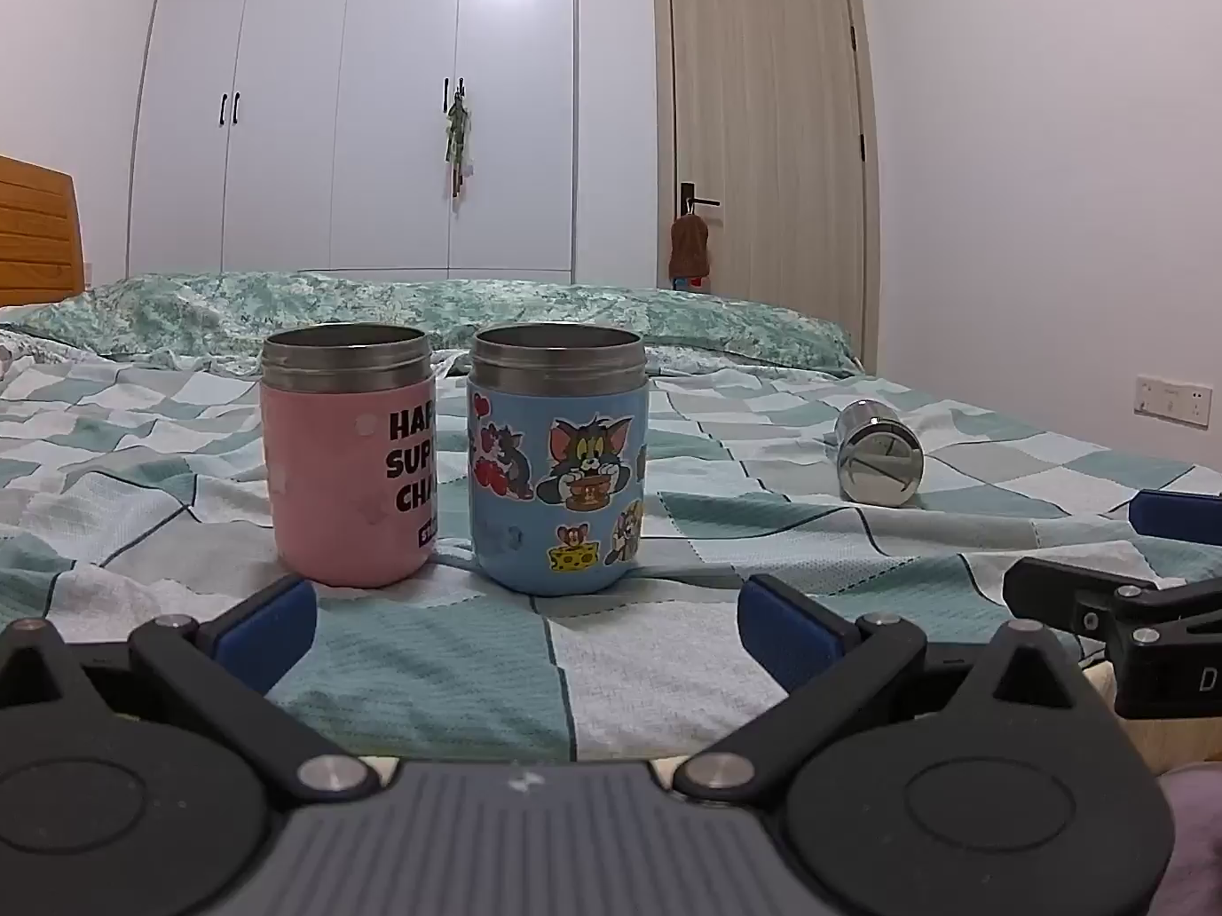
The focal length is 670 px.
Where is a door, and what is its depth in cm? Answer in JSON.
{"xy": [768, 134], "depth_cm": 226.6}
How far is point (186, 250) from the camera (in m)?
2.234
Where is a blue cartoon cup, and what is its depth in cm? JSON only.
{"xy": [556, 458], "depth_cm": 27.1}
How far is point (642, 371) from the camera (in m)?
0.289
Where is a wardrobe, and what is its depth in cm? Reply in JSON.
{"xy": [364, 72], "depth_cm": 216.4}
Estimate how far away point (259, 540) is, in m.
0.330
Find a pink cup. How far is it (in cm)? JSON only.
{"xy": [350, 455], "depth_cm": 27.6}
